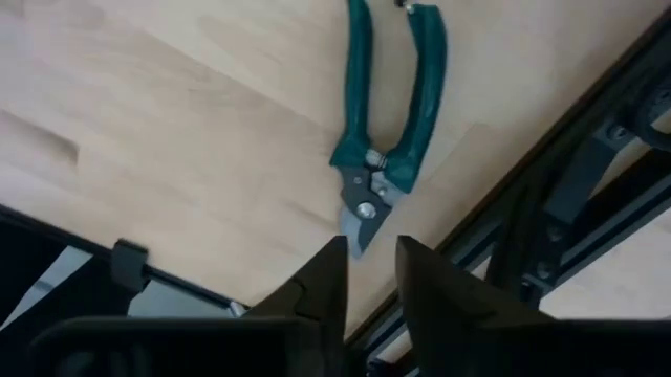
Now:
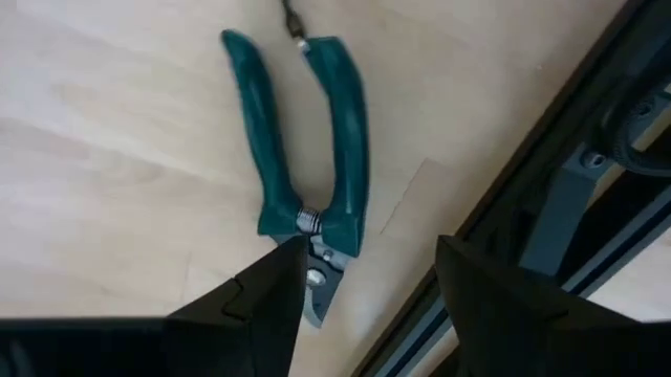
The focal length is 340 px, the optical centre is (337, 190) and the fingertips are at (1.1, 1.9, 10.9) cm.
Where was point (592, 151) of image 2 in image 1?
[618, 124]
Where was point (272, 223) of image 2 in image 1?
[343, 155]
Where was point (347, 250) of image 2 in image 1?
[402, 186]
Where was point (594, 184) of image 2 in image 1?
[615, 155]
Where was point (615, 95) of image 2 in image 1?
[643, 80]
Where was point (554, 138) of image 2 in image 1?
[588, 113]
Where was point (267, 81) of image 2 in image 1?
[371, 35]
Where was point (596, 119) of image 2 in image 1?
[625, 98]
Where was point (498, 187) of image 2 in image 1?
[532, 156]
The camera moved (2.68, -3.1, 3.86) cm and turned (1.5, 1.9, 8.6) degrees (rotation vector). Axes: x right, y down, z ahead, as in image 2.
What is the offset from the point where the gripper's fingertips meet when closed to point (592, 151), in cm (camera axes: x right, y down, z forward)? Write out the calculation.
Same point in image 1: (618, 124)
Lens distortion: small
With the camera's turn undone = (618, 124) rotated by (-1.5, -1.9, -8.6) degrees = (586, 96)
Disparity in y = 96 - 151 = -55 px
Pixels from centre = 96 - 190 = -94 px
Depth = (focal length * move down - pixels from centre * move ahead) / disparity = (340 * (-3.1) - (-94) * 3.86) / (-55) = (-1054 - (-362.84)) / (-55) = -691.16 / (-55) = 12.6 cm
Right of the camera = (x - centre x) * depth / focal length = (592 - 337) * 12.6 / 340 = 9.4 cm
Down from the camera = (y - centre y) * depth / focal length = (151 - 190) * 12.6 / 340 = -1.4 cm
Offset = (right, down, depth) - fingertips = (9.4, -1.4, 12.6) - (1.1, 1.9, 10.9) = (8.3, -3.3, 1.7) cm
Would the fingertips close on that exact spot? no
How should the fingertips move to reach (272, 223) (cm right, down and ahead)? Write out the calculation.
Same point in image 1: (343, 155)
Lens distortion: small
With the camera's turn undone = (343, 155) rotated by (-1.5, -1.9, -8.6) degrees = (327, 164)
Disparity in y = 164 - 223 = -59 px
Pixels from centre = 164 - 190 = -26 px
Depth = (focal length * move down - pixels from centre * move ahead) / disparity = (340 * (-3.1) - (-26) * 3.86) / (-59) = (-1054 - (-100.36)) / (-59) = -953.64 / (-59) = 16.2 cm
Right of the camera = (x - centre x) * depth / focal length = (272 - 337) * 16.2 / 340 = -3.1 cm
Down from the camera = (y - centre y) * depth / focal length = (223 - 190) * 16.2 / 340 = 1.6 cm
Offset = (right, down, depth) - fingertips = (-3.1, 1.6, 16.2) - (1.1, 1.9, 10.9) = (-4.2, -0.3, 5.3) cm
Would the fingertips close on that exact spot? no
